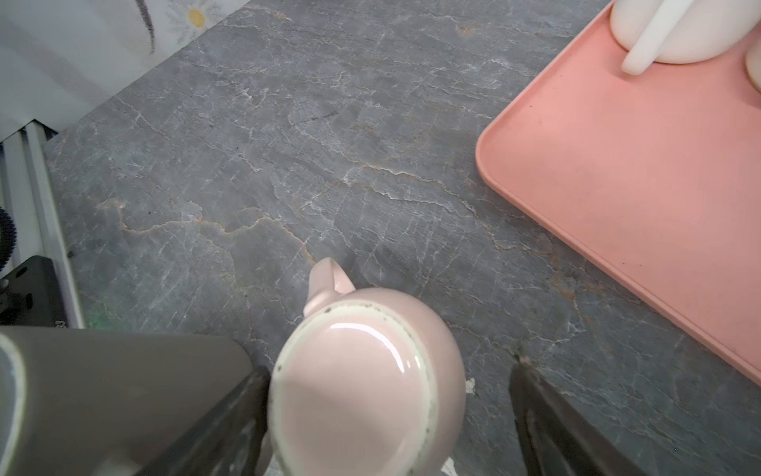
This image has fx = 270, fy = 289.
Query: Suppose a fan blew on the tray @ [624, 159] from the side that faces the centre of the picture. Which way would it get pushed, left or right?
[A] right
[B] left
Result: [A] right
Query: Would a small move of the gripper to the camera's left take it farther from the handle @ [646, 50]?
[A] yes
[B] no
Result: [A] yes
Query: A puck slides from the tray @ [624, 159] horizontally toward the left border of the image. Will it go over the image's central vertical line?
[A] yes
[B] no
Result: [A] yes
